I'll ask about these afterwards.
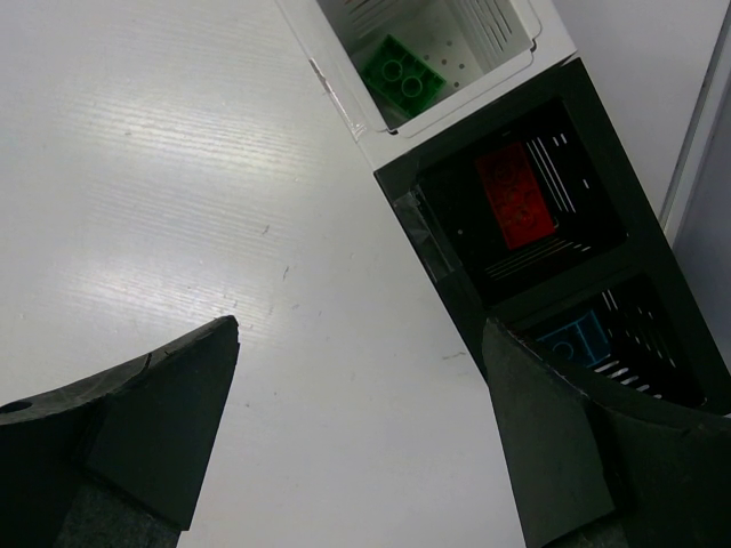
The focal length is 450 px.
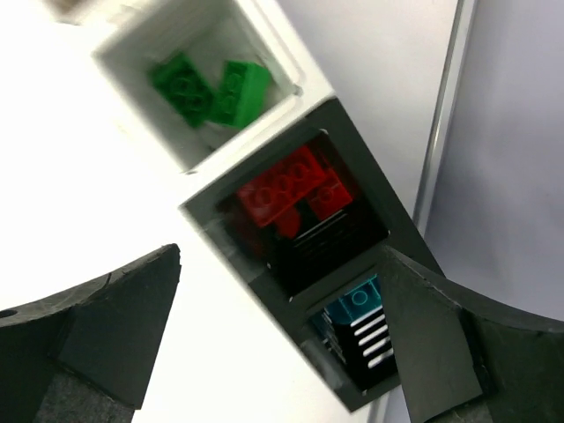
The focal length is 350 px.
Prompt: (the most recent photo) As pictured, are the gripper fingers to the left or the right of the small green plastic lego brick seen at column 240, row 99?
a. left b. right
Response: b

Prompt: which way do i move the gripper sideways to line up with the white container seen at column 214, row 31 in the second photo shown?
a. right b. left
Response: b

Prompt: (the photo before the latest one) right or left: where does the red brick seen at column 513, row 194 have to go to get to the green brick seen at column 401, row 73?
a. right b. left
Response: b

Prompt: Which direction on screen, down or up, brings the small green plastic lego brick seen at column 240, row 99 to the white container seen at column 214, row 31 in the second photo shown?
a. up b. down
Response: a

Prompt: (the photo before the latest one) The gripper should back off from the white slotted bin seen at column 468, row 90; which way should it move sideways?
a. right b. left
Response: b

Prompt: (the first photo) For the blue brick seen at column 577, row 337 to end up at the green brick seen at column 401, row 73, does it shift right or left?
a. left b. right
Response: a

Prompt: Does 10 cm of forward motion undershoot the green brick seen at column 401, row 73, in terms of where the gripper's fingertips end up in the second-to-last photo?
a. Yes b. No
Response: a

